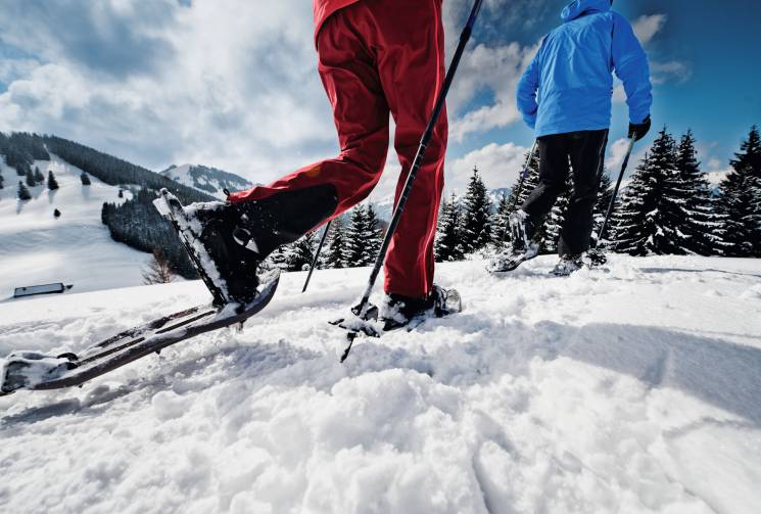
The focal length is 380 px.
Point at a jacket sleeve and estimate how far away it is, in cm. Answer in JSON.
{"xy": [631, 68], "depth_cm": 206.3}
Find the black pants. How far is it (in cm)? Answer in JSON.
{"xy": [582, 184], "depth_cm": 216.7}
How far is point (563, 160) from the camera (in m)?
2.205
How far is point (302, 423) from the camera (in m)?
0.869
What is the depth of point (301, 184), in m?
1.234
